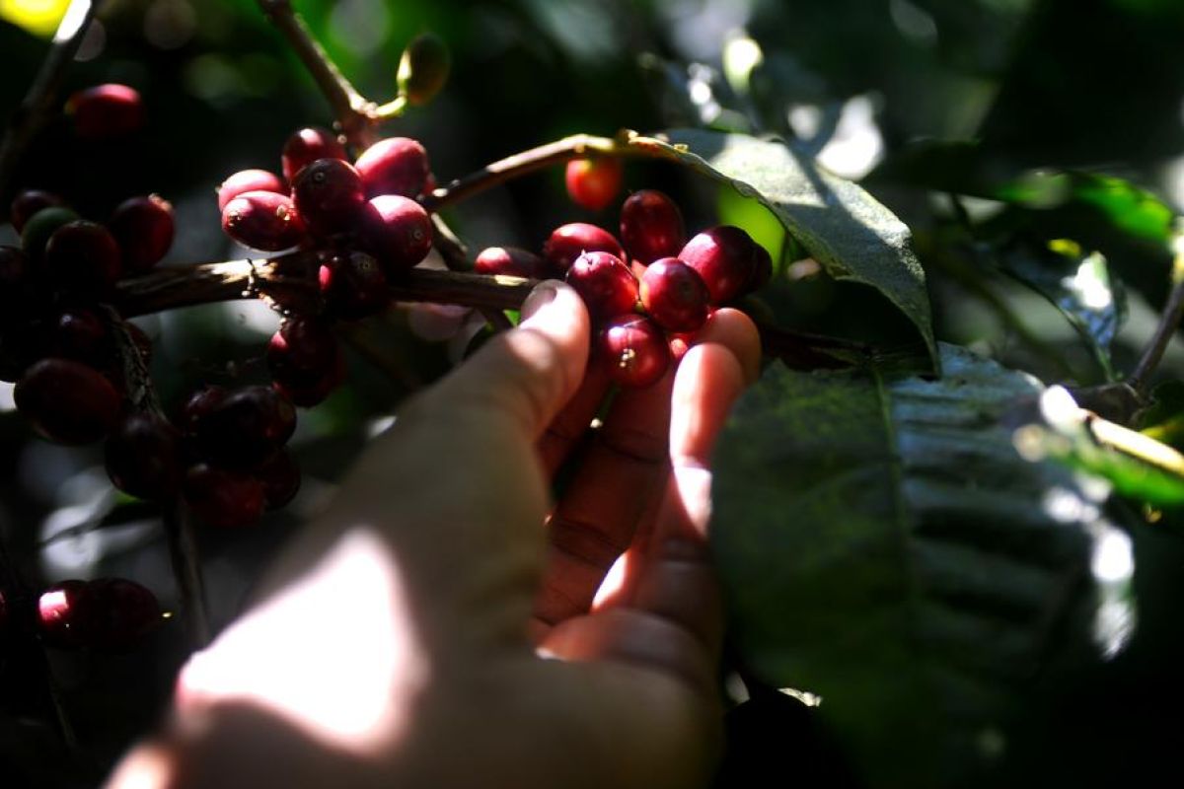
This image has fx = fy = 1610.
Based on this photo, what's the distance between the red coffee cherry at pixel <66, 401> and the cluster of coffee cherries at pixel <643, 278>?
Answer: 9.0 cm
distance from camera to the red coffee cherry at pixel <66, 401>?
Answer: 24.2 cm
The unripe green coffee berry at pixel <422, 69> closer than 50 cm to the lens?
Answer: yes
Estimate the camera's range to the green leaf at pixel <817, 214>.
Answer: 26.0 cm
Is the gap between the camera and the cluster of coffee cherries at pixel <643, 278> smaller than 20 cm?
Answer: no
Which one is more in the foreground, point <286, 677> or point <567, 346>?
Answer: point <286, 677>
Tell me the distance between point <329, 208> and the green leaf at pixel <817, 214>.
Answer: 7.8 cm
